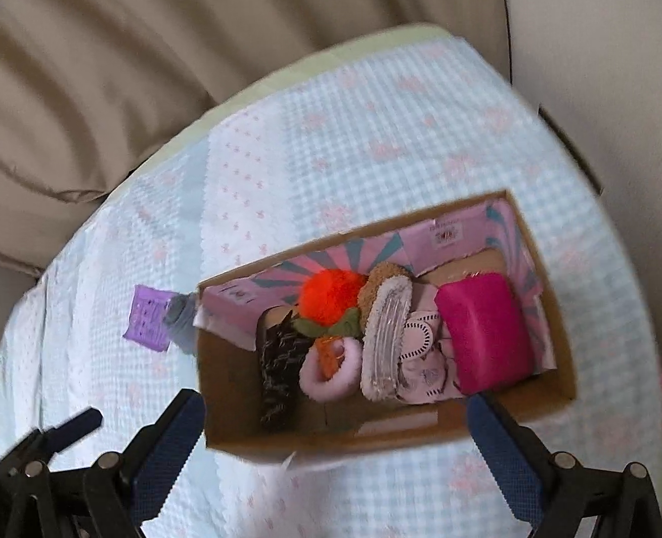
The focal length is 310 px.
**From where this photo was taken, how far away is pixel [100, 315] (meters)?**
0.559

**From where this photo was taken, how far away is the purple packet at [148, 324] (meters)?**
0.465

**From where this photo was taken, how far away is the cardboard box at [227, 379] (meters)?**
0.288

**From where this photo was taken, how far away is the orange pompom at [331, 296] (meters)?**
0.275

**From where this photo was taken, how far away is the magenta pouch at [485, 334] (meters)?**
0.215

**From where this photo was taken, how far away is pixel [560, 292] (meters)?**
0.241

